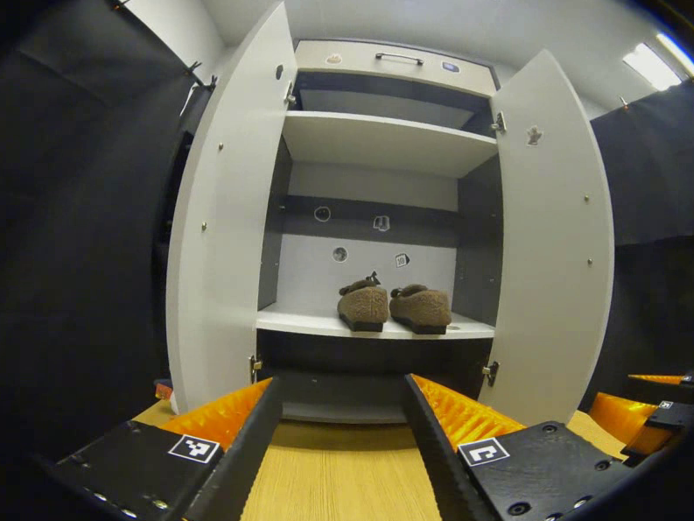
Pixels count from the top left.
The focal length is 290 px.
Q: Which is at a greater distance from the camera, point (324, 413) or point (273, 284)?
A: point (273, 284)
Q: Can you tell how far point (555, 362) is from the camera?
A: 294 mm
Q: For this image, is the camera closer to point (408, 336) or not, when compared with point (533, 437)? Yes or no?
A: no
